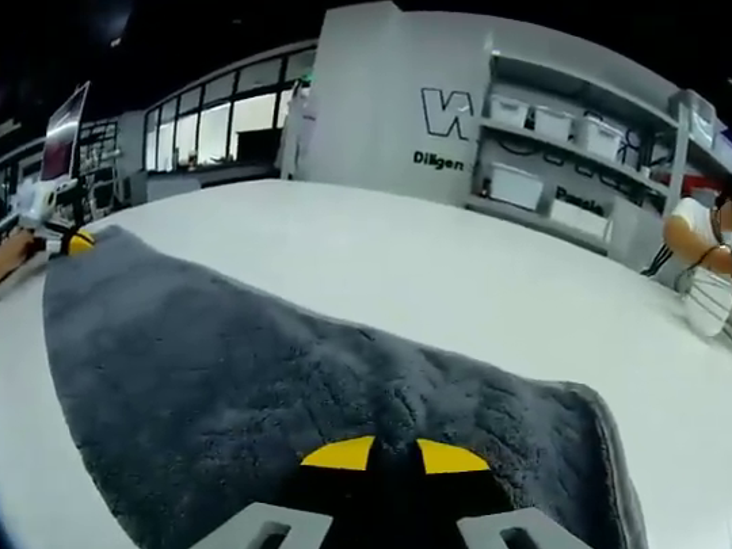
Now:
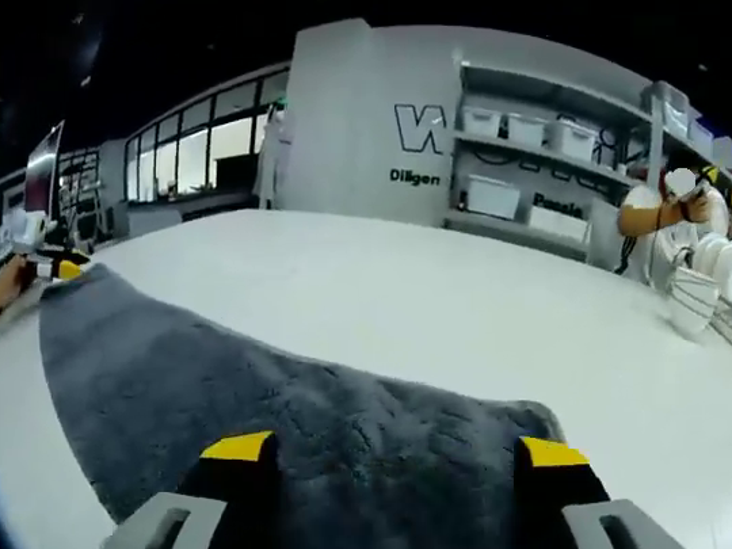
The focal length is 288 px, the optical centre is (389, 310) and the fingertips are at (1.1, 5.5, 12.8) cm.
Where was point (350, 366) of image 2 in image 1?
[386, 331]
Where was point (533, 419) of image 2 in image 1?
[579, 402]
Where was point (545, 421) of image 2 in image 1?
[592, 404]
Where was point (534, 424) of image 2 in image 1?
[581, 408]
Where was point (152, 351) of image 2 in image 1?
[162, 307]
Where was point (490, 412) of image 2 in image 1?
[534, 391]
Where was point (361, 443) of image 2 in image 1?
[405, 416]
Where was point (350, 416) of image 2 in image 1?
[390, 383]
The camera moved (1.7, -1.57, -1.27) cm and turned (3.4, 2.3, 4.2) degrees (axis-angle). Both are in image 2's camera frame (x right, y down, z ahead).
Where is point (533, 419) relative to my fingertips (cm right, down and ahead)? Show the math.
Same point in image 1: (579, 402)
Lens distortion: too large to triangulate
Estimated depth ~ 16.5 cm
Right of the camera ~ 9.6 cm
Down from the camera ~ 7.3 cm
Offset = (right, down, depth) - fingertips = (9.6, 7.3, 16.5) - (1.1, 5.5, 12.8) = (8.5, 1.8, 3.7) cm
Between the fingers? no
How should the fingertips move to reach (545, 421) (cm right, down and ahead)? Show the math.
Same point in image 1: (592, 404)
Lens distortion: too large to triangulate
Estimated depth ~ 15.7 cm
Right of the camera ~ 10.1 cm
Down from the camera ~ 7.2 cm
Offset = (right, down, depth) - fingertips = (10.1, 7.2, 15.7) - (1.1, 5.5, 12.8) = (9.0, 1.7, 2.9) cm
Between the fingers? no
